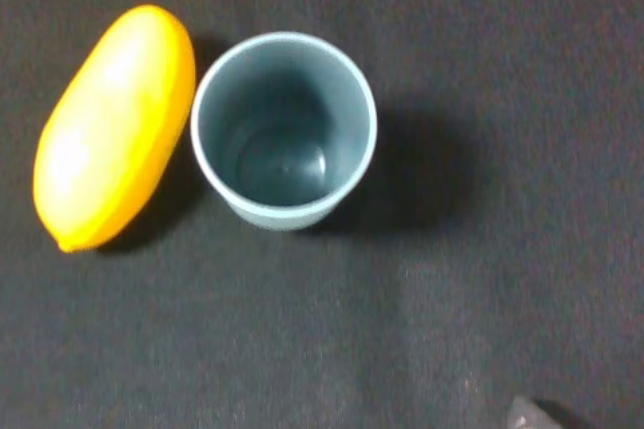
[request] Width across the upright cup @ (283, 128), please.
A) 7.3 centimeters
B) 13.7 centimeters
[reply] A) 7.3 centimeters
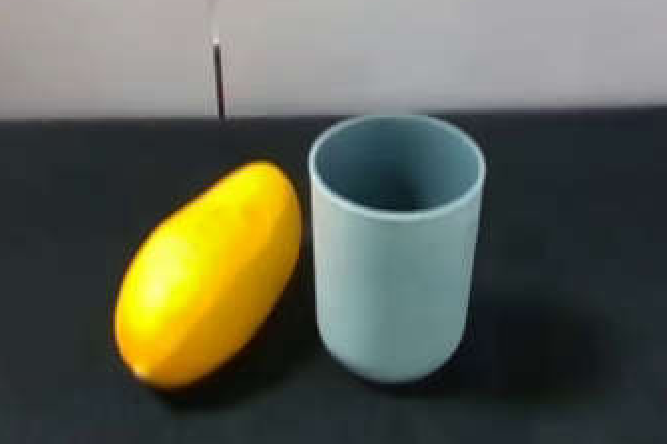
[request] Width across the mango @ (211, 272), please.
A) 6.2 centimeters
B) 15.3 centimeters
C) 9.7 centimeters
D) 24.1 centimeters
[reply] A) 6.2 centimeters
